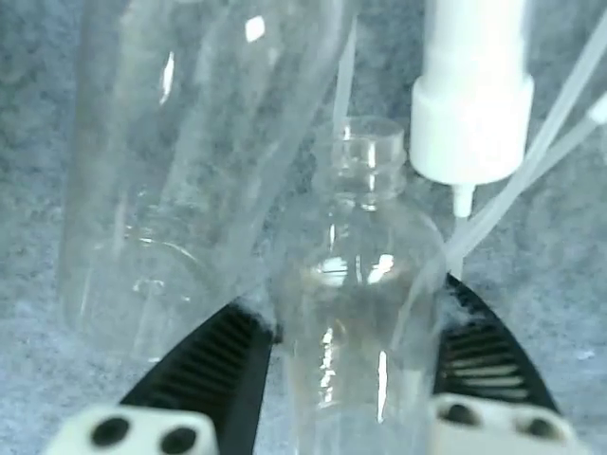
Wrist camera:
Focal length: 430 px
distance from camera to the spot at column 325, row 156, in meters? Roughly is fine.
Looks like 0.11 m.
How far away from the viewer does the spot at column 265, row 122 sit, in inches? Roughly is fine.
Depth: 4 in.
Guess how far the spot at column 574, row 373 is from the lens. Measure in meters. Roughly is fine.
Estimated at 0.14 m.
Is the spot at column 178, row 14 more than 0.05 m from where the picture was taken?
yes
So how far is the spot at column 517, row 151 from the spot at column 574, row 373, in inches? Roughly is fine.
Best guess: 4 in.
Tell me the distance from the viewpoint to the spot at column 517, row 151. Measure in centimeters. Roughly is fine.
Around 8 cm.
